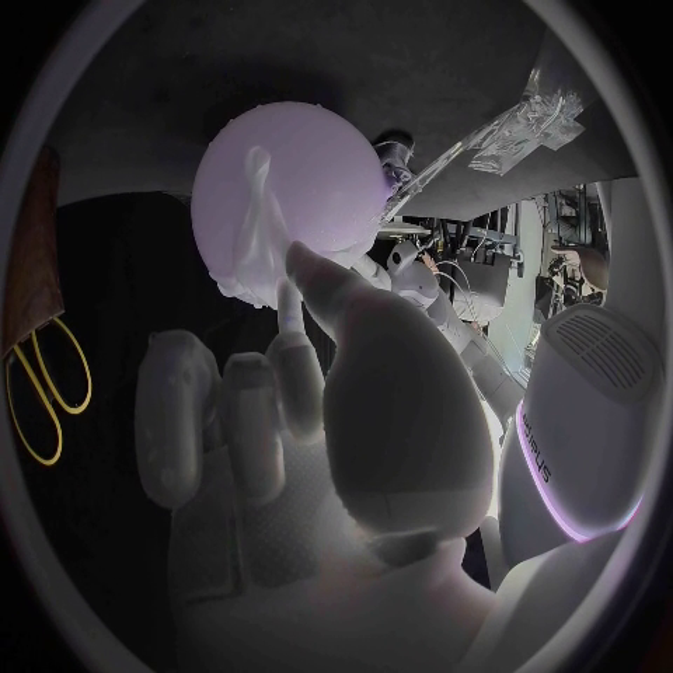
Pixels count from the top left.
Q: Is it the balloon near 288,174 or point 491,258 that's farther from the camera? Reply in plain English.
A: Between the balloon near 288,174 and point 491,258, the one lying at greater depth is point 491,258.
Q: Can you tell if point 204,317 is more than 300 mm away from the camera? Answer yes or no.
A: yes
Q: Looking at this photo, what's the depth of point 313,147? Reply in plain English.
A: Point 313,147 is at a depth of 96 mm.
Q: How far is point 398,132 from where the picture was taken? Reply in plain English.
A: The picture puts point 398,132 at a depth of 153 mm.
